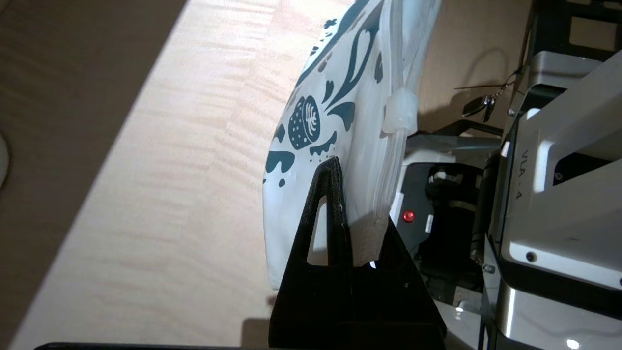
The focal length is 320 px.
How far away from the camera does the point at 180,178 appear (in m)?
0.235

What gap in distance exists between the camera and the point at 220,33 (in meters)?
0.270

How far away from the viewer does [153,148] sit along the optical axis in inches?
9.51

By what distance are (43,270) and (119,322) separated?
66 mm

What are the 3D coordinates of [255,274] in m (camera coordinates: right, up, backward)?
(-0.038, -0.067, -0.216)

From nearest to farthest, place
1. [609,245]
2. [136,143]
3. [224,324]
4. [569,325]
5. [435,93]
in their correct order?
[224,324]
[136,143]
[609,245]
[569,325]
[435,93]

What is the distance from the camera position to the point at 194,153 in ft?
0.788

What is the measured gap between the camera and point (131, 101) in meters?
0.253

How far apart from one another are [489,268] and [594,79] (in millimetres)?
224

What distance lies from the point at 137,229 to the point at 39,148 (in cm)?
10.4

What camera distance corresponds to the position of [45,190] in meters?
0.233

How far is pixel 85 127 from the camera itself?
0.810ft

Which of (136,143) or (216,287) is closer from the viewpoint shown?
(216,287)

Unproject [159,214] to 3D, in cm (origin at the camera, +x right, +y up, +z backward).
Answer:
(-10.8, -2.8, -22.7)

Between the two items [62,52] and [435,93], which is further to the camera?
[435,93]

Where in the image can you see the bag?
[336,122]

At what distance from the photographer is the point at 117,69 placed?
0.262 metres

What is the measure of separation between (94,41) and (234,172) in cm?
17.1
